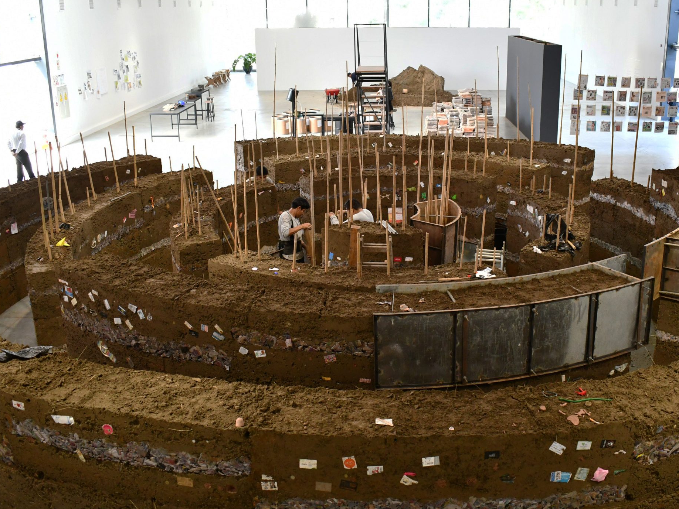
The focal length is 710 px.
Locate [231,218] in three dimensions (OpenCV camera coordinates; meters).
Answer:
(-1.74, -0.58, 11.69)

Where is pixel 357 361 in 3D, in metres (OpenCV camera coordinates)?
(0.16, 0.95, 6.39)

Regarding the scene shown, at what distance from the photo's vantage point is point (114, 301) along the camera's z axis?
281 inches

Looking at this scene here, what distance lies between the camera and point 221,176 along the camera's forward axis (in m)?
16.9

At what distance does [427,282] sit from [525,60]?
52.9 feet

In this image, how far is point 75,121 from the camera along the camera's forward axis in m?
21.2

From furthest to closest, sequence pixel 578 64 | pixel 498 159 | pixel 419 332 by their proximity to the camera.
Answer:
pixel 578 64 > pixel 498 159 > pixel 419 332

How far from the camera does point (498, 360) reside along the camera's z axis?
19.7ft

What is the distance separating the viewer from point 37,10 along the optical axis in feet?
62.0

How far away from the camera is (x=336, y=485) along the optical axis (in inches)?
186

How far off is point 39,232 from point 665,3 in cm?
2105

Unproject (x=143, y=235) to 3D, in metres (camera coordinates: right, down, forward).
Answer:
(-3.12, -0.31, 11.63)

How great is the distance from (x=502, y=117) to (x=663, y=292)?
18.5 m

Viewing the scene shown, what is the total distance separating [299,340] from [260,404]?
4.71 feet

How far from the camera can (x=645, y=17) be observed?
2412 centimetres

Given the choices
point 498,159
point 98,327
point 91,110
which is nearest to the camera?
point 98,327

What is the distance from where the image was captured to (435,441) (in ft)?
15.0

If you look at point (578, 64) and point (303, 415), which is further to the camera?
point (578, 64)

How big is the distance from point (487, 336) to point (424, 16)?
3223 centimetres

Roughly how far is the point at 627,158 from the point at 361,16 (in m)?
20.3

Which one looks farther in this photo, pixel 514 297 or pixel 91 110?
pixel 91 110

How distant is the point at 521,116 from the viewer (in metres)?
21.7

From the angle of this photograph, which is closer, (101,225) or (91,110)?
(101,225)
